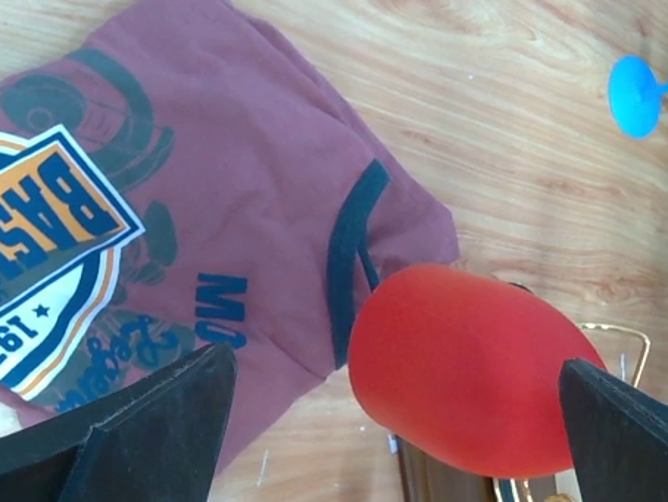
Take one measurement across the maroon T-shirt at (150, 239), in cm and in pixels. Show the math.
Physical span ≈ 21.1 cm
Endpoints: (4, 82), (297, 397)
Apparent span = √((297 − 4)² + (397 − 82)²) = 430 px
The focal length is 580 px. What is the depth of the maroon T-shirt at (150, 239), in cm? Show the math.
Distance from the camera = focal length × physical span ÷ apparent span = 580 × 21.1 ÷ 430 = 28.5 cm
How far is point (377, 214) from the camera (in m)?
0.37
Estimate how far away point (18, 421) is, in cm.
28.4
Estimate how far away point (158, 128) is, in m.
0.29
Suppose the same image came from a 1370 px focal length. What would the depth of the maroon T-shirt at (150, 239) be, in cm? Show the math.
Distance from the camera = focal length × physical span ÷ apparent span = 1370 × 21.1 ÷ 430 = 67.2 cm
